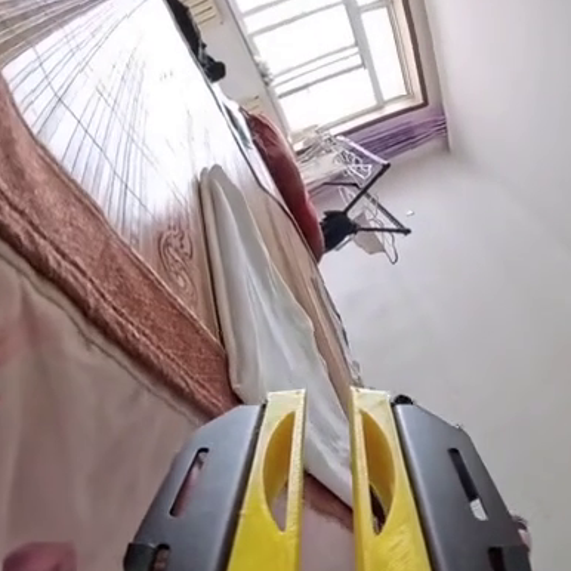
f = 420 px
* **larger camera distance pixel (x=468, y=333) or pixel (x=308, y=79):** Pixel (x=308, y=79).
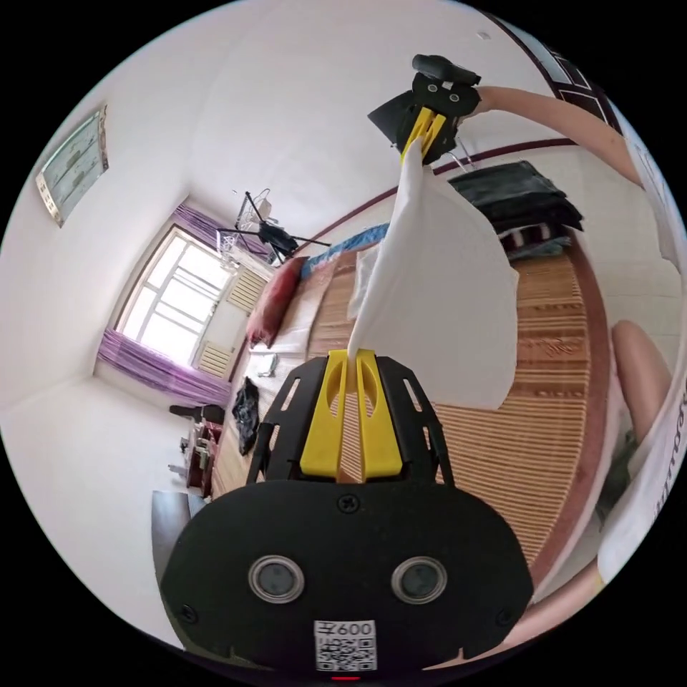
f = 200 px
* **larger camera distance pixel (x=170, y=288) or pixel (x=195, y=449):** Pixel (x=170, y=288).
